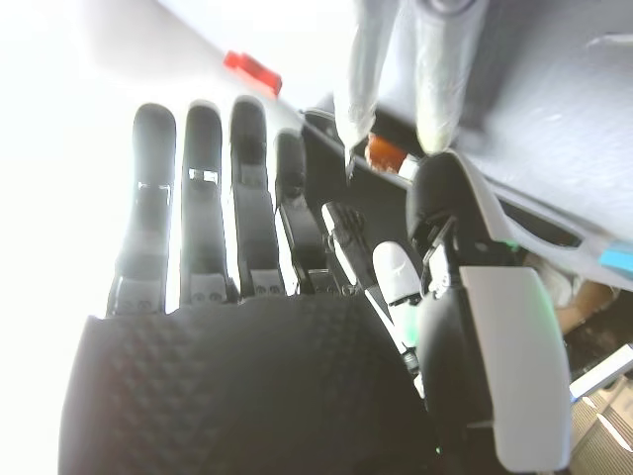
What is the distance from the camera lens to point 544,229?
0.938 feet

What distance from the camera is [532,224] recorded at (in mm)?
291
